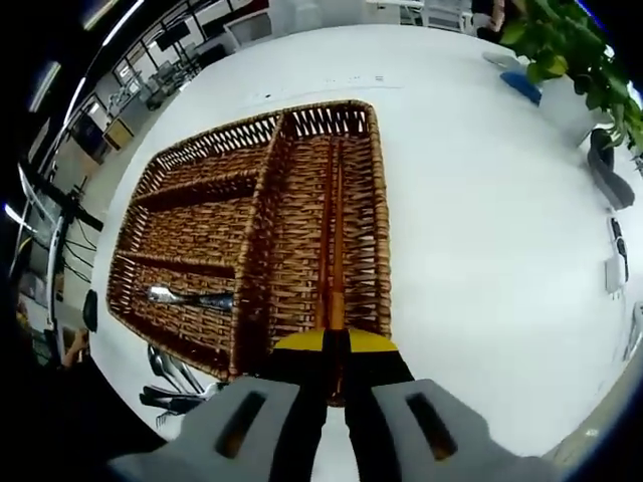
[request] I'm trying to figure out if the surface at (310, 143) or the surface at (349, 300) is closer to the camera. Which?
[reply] The surface at (349, 300).
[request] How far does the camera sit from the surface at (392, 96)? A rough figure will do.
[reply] 0.26 m.
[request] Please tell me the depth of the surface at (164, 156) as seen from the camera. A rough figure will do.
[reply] 0.24 m.
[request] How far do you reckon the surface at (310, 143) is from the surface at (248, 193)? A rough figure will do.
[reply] 0.09 m.
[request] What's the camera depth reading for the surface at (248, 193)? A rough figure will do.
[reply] 0.20 m.
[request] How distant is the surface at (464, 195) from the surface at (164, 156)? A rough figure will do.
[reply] 0.41 m.
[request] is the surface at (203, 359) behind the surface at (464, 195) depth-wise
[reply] No.
